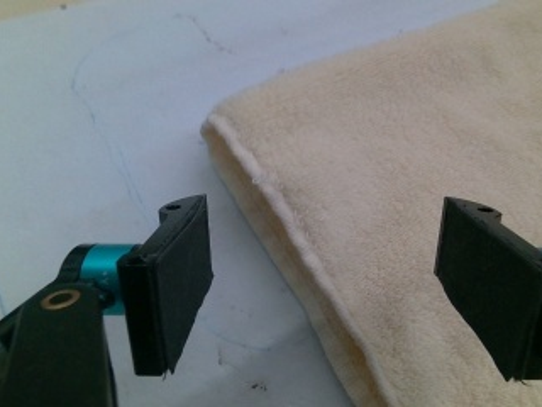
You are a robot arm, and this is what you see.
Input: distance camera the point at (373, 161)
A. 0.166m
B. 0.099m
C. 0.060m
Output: A
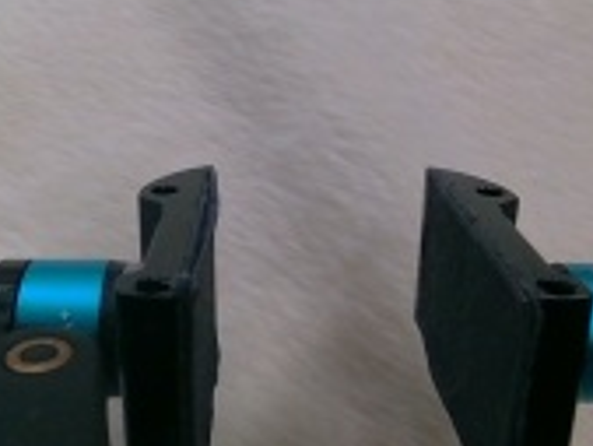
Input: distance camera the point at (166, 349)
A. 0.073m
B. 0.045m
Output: A
